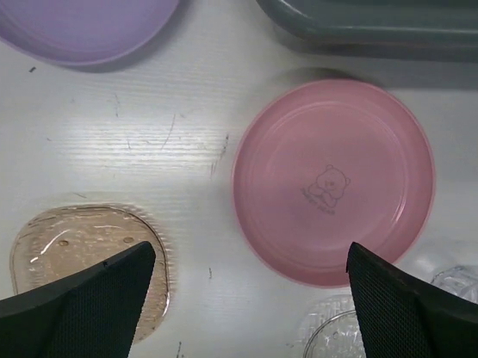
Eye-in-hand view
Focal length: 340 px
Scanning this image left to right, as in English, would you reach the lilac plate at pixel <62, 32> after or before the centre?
before
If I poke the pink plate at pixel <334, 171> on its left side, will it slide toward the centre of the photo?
no
